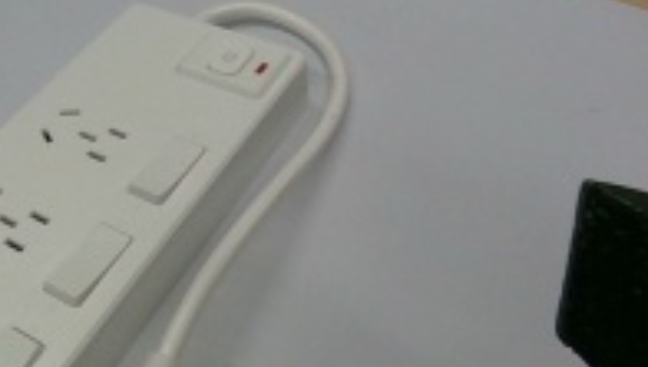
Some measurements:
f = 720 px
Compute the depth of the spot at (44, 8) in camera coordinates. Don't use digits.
three hundred forty-three millimetres
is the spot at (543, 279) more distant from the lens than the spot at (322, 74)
no
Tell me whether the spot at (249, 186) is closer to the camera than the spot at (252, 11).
yes
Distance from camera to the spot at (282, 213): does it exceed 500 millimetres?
no
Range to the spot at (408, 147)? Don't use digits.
two hundred eighty-seven millimetres
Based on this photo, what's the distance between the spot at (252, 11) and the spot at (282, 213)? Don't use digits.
one hundred thirteen millimetres
